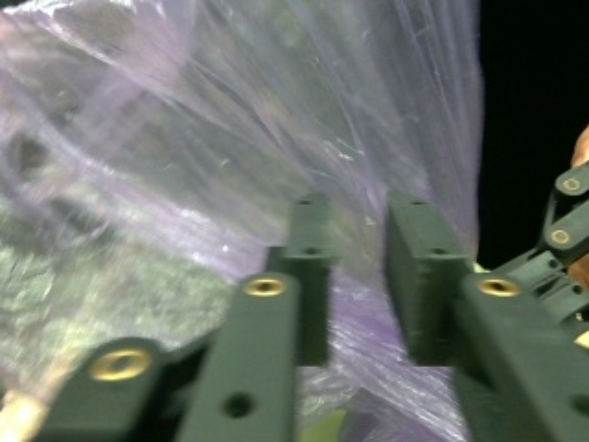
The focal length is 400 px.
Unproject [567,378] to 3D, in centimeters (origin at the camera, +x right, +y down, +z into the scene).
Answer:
(3.5, 2.0, 4.8)

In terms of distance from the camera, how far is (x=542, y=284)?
0.121 meters

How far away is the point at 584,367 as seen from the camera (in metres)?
0.049

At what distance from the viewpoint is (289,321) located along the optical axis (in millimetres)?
65

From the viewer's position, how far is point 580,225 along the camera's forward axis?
126mm

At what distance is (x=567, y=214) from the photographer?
131 millimetres

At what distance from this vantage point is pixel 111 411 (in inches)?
1.97

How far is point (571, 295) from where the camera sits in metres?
0.116

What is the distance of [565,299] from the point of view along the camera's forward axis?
117mm

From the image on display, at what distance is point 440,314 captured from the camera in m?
0.079

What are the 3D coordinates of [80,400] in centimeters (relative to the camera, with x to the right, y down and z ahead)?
(-2.7, 2.3, 5.3)

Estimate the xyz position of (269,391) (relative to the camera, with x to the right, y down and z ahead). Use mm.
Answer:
(-3, 21, 50)
